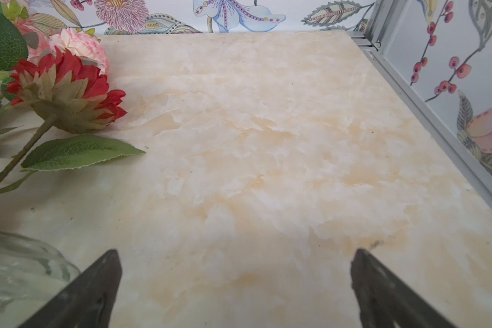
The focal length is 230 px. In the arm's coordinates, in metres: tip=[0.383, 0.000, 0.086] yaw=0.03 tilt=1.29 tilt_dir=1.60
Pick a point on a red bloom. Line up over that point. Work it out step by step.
Red bloom: pixel (64, 88)
Going straight down, the gripper lands at: (235, 316)
Error right in the image ≈ -0.146 m
Error up in the image ≈ 0.133 m
Image right, in the arm's axes = (cos(yaw), sin(yaw)) = (cos(0.03), sin(0.03)) = (1.000, 0.030)
Image up, in the arm's axes = (-sin(yaw), cos(yaw)) = (-0.030, 1.000)
Move = error right * image right + error up * image up = -0.146 * (1.000, 0.030) + 0.133 * (-0.030, 1.000) = (-0.150, 0.129) m
Target = tip + move = (0.383, 0.000) + (-0.150, 0.129) = (0.233, 0.129) m
Length of the move = sqrt((-0.150)^2 + 0.129^2) = 0.198 m
Lined up already (within 0.02 m)? 0.198 >= 0.02, so no
